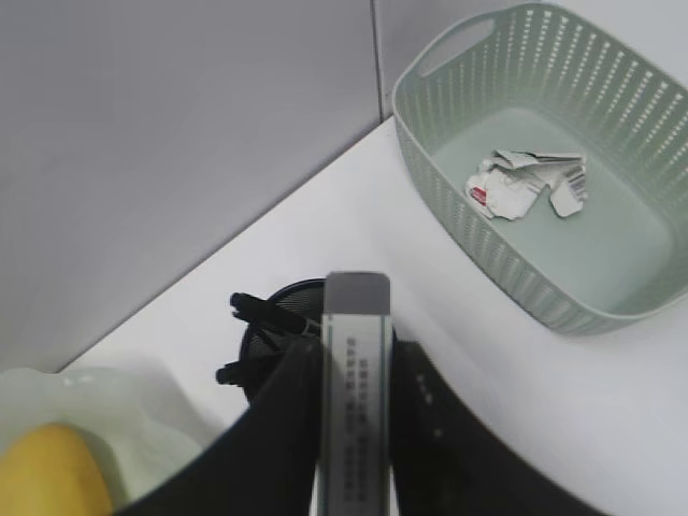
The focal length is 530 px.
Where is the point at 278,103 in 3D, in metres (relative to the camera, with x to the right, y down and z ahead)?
(-0.043, -0.089, 0.348)

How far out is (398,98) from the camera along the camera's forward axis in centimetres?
34.8

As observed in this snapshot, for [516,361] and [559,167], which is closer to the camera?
[516,361]

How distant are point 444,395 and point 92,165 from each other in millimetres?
252

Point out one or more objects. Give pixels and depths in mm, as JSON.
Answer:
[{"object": "basket", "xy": [452, 220], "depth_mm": 354}, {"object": "paper", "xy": [527, 183], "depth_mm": 397}, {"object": "pen holder", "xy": [270, 328], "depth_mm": 280}, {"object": "mango", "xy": [48, 473], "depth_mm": 306}, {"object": "eraser", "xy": [357, 409], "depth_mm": 105}, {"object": "plate", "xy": [141, 420], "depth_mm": 310}]

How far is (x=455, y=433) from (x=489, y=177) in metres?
0.34

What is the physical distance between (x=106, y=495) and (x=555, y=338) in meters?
0.30

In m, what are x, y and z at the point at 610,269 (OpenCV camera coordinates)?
(0.186, 0.021, 0.372)

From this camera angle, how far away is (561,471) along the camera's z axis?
323 mm

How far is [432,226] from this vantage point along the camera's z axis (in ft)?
1.31

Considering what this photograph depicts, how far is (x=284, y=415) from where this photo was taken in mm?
86

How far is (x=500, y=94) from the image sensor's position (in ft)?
1.40

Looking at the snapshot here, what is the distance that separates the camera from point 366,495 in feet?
0.33

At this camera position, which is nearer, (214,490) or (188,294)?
(214,490)

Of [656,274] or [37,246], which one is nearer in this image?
[37,246]

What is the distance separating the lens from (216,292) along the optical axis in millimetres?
395

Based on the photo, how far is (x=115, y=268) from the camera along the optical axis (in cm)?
35.0

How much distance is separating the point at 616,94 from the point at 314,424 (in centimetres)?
35.8
